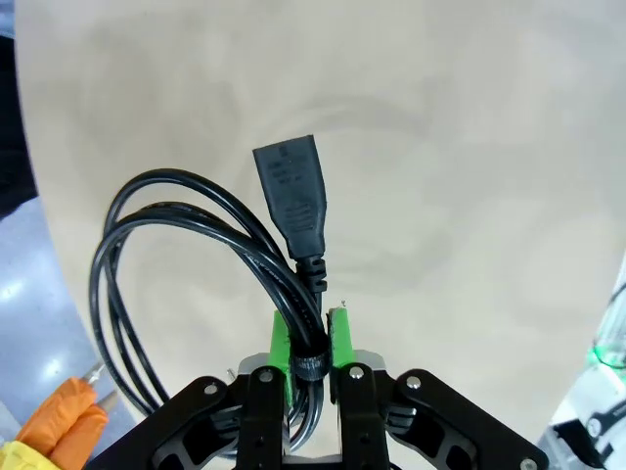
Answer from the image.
distance from camera to the spot at pixel <344, 342> in centimetres?
Roughly 12.0 centimetres

More than 53 centimetres between the camera and the table located at <469, 147>?
No

Along the viewing direction, how far away is the spot at pixel <441, 388> in centimetres?
Roughly 9.5 centimetres

I want to know how far the table located at <469, 147> is from the spot at pixel <344, 342>. In centimetres, please.
Roughly 19.4 centimetres

What depth would a depth sensor at the camera report for the spot at pixel <154, 167> in centimetres?
Roughly 26.0 centimetres

Which one is more distant from the lens: the spot at pixel <171, 287> or the spot at pixel <22, 211>?
The spot at pixel <22, 211>

